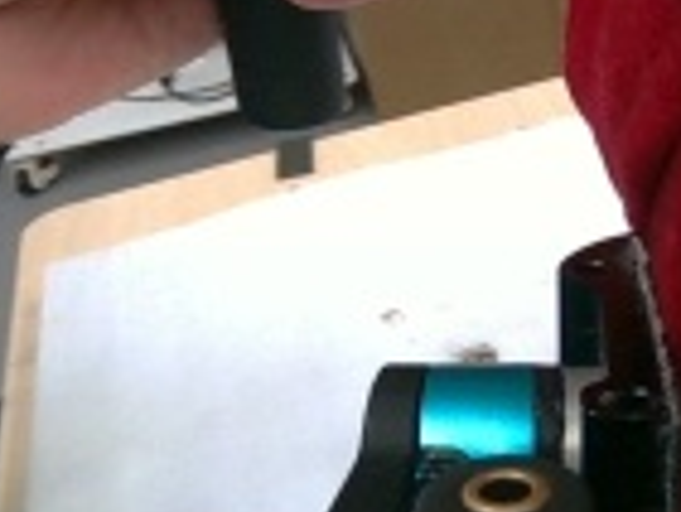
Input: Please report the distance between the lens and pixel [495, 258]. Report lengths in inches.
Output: approx. 18.3 in
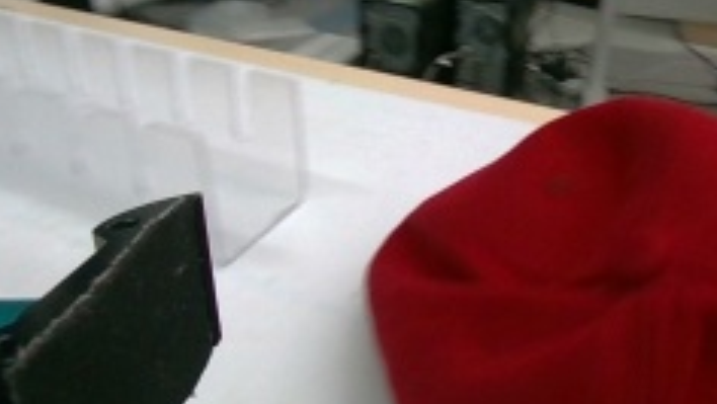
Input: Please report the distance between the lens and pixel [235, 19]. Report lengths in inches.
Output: approx. 109.5 in
